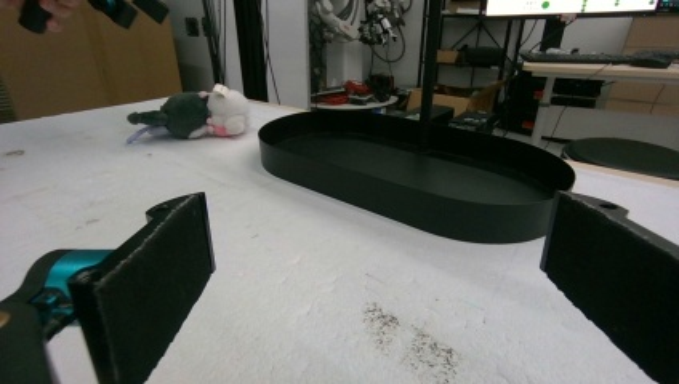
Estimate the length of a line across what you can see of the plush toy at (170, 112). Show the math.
True span ≈ 13.7 cm
Edge pixels: (129, 115), (247, 109)
Apparent span = sqrt((247 - 129)^2 + (115 - 109)^2) = 118 px
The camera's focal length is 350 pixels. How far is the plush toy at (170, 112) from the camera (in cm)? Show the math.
Distance = focal length * true span / apparent span = 350 * 13.7 / 118 = 40.6 cm
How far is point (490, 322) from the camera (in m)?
0.168
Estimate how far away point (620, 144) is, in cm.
99.2
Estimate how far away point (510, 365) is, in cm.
14.7
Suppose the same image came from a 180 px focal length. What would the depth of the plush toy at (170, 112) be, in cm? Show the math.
Distance = focal length * true span / apparent span = 180 * 13.7 / 118 = 20.9 cm
